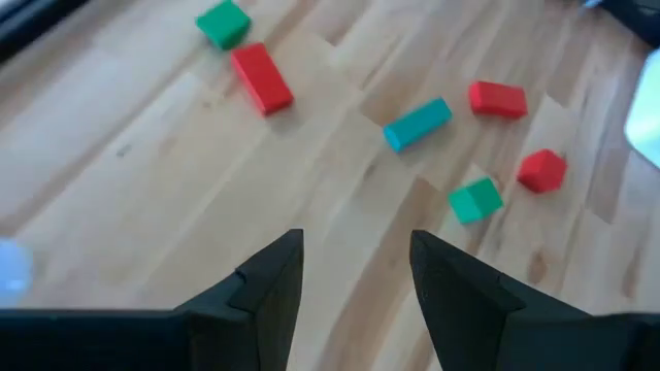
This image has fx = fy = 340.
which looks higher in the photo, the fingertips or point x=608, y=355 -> The fingertips are higher in the photo.
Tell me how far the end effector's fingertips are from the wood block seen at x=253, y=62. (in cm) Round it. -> From the fingertips, the distance to the wood block seen at x=253, y=62 comes to 23 cm.
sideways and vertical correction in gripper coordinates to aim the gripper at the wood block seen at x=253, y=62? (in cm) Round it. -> The sideways and vertical offset from the gripper's axis to the wood block seen at x=253, y=62 is 8 cm to the left and 6 cm up.
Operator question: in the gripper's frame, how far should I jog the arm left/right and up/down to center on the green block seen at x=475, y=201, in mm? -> In gripper coordinates, pointing the fingers straight at the green block seen at x=475, y=201 calls for a shift of 117 mm to the right and 56 mm down.
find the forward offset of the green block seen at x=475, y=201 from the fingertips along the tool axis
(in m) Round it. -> The approach depth from the fingertips to the green block seen at x=475, y=201 is about 0.18 m.
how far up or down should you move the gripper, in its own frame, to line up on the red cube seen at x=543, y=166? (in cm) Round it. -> The up/down move of the end effector in its own frame that lines it up with the red cube seen at x=543, y=166 is 4 cm down.
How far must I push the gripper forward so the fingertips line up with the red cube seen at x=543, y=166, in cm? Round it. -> Projected onto the approach axis, the distance from the fingertips to the red cube seen at x=543, y=166 comes to 22 cm.
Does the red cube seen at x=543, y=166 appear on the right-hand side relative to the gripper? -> yes
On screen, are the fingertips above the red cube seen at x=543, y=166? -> No.
